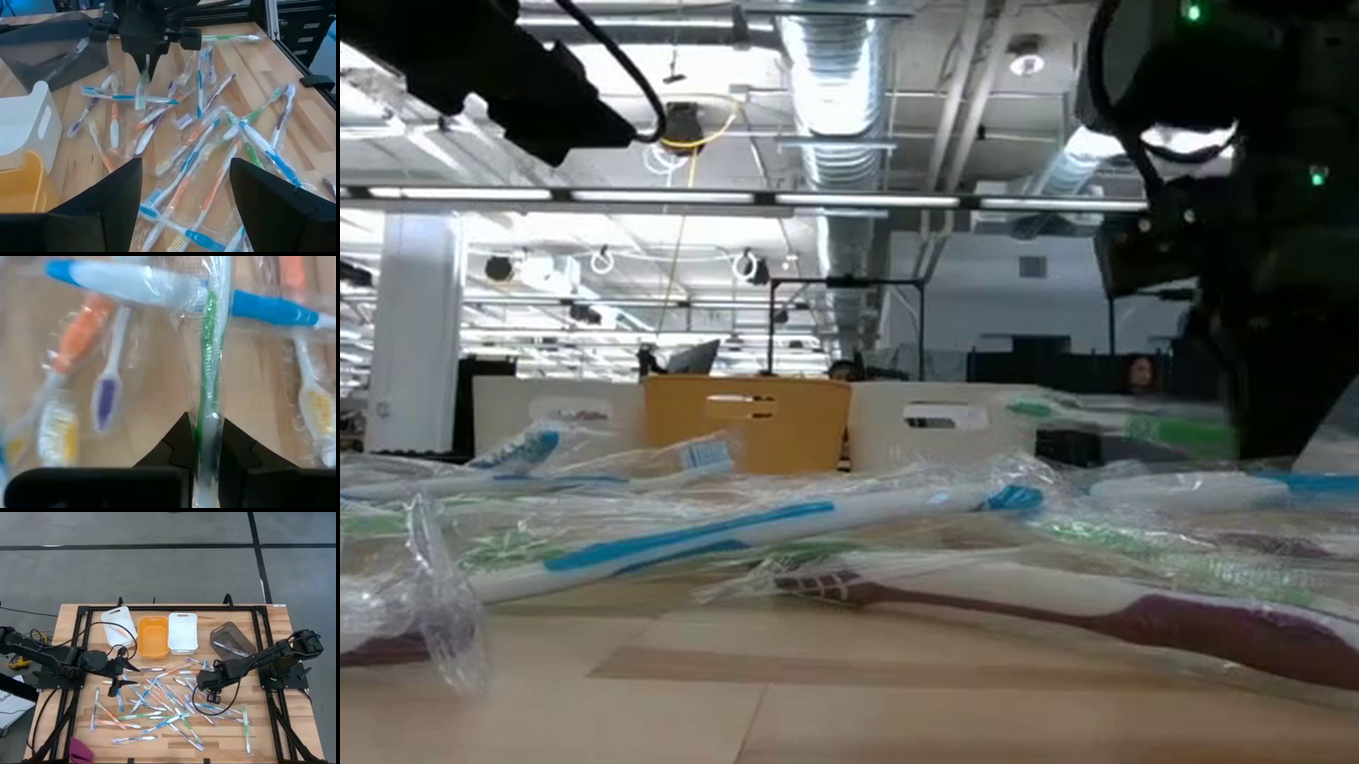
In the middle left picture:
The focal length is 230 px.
How much distance separates the camera from the green toothbrush at (209,347)? Use inches. Digits only. Answer: 4.0
If I drew a straight line from pixel (154,372) to the green toothbrush at (209,347), how long would it be? Use inches. Digits only. Answer: 1.5
Not the pixel distance, the real one: how far is pixel (326,313) from pixel (174,360)? Use inches. Digits only. Answer: 3.4
depth from camera for pixel (56,268)
Use inches. Digits only. Answer: 3.6
distance camera pixel (326,313)
Use inches. Digits only. Answer: 4.7
